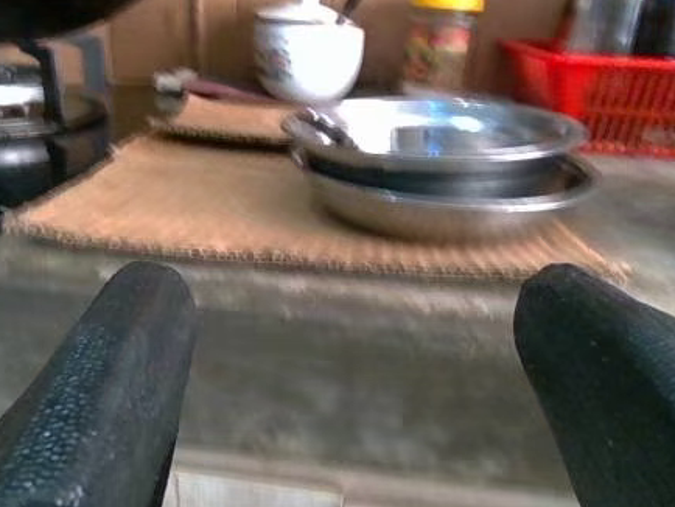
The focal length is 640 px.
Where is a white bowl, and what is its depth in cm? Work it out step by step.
Pixel: (308, 64)
Opposite edges: (256, 61), (360, 64)
Apparent size = sqrt((360 - 256)^2 + (64 - 61)^2) = 104 px
Real size ≈ 10.9 cm
Distance from the camera = focal length * real size / apparent size = 640 * 10.9 / 104 = 67.1 cm
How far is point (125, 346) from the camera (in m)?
0.072
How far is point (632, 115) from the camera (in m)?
0.525
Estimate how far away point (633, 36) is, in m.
0.535
